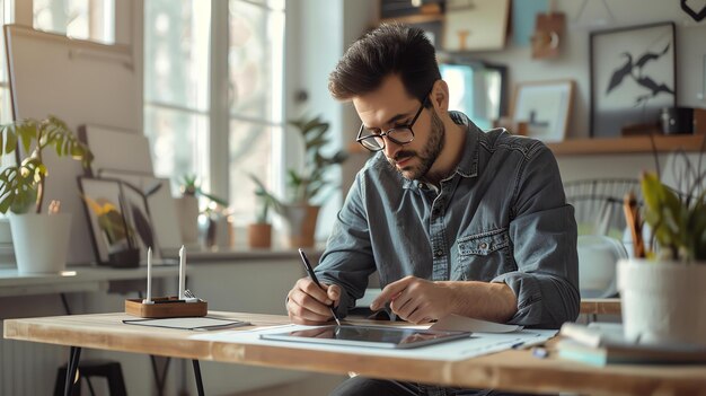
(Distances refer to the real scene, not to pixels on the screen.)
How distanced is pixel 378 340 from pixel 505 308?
39cm

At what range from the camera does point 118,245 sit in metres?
3.06

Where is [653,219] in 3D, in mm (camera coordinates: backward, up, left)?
(-1289, -29, -414)

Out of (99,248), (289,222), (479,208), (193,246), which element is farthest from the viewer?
(289,222)

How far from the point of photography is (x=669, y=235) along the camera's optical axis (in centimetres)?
128

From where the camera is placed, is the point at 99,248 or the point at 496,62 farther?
the point at 496,62

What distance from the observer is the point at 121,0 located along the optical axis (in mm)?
3488

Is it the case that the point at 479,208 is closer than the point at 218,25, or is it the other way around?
the point at 479,208

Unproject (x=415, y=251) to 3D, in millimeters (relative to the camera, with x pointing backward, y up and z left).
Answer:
(-2174, -123, -145)

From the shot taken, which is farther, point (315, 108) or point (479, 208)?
point (315, 108)

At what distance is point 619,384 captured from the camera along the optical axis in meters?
1.11

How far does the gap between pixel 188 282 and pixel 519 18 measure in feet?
7.10

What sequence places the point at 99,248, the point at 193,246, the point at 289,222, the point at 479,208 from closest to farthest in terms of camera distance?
the point at 479,208 < the point at 99,248 < the point at 193,246 < the point at 289,222

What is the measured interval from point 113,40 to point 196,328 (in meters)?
2.02

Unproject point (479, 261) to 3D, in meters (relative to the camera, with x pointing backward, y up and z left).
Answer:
(-2.06, -0.14, -0.28)

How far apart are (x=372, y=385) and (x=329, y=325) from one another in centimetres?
25

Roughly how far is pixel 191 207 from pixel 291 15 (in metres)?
1.50

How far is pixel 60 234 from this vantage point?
2748 millimetres

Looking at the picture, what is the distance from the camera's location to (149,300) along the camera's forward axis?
6.41 feet

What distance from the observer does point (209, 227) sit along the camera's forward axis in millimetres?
3887

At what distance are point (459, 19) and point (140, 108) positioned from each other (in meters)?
1.84

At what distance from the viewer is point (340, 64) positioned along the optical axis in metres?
2.09

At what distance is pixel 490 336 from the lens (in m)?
1.57
